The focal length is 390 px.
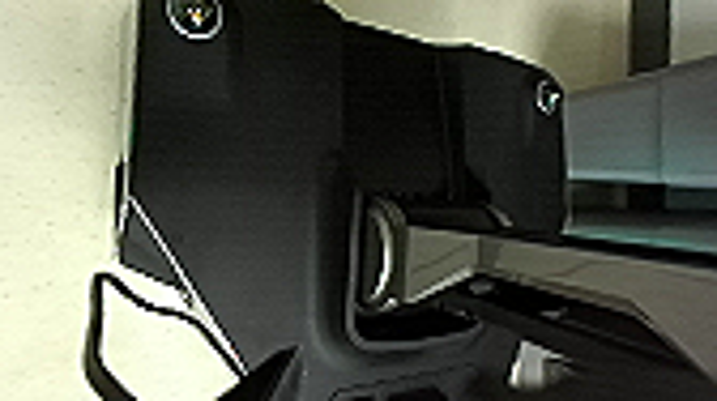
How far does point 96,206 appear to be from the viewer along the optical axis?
62.2 centimetres

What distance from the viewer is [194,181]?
401 mm

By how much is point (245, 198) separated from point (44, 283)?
16.65 inches

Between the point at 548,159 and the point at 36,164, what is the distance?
810mm

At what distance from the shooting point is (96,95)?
24.35 inches

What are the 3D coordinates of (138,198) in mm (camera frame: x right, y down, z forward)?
(-214, -2, 378)

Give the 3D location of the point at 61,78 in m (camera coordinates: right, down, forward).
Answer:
(-0.460, -0.189, 0.600)

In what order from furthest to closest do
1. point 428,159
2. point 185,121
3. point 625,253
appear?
point 428,159 → point 185,121 → point 625,253

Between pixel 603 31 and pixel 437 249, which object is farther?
pixel 603 31

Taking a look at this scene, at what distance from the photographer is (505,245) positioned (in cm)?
29.1

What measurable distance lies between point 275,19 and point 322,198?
0.703ft

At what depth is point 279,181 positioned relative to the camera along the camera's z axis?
0.434m

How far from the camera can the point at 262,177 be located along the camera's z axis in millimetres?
427

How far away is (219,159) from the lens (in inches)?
16.25

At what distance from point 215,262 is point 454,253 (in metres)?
0.241

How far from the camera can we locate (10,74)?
574mm

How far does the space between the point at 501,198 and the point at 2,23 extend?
78.4 cm

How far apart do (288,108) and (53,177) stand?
426mm

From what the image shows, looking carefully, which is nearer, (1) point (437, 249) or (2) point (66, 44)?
(1) point (437, 249)

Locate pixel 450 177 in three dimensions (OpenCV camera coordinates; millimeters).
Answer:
(135, -35, 571)

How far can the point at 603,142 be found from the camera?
824 millimetres

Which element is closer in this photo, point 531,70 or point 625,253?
point 625,253

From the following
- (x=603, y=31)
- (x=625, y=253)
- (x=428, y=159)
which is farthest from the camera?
(x=603, y=31)
